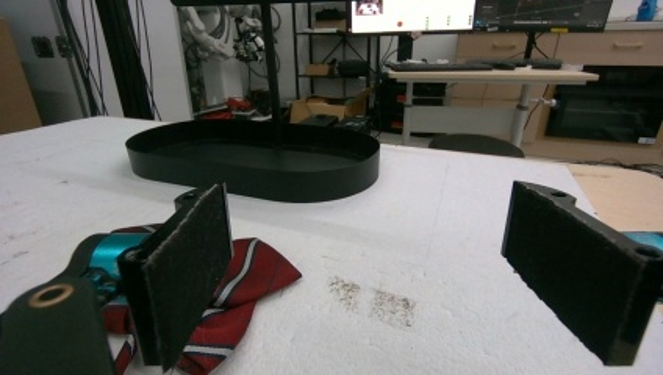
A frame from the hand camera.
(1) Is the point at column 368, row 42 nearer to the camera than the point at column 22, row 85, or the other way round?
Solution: The point at column 22, row 85.
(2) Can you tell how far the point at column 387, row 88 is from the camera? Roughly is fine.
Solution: 2.7 m.
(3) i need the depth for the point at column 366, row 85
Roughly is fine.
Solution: 3.1 m.
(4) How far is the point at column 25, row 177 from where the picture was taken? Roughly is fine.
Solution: 0.4 m.
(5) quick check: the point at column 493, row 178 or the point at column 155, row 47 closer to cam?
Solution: The point at column 493, row 178.
